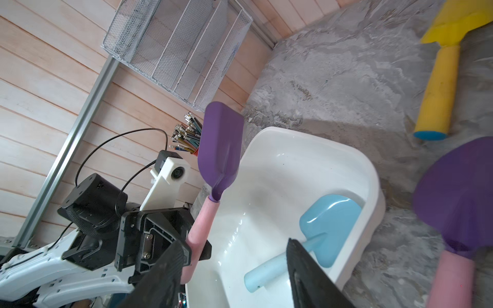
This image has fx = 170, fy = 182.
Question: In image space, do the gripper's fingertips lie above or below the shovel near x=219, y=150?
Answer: Below

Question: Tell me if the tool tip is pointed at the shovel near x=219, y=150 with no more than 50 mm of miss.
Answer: Yep

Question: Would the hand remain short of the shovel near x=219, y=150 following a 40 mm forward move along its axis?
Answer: Yep

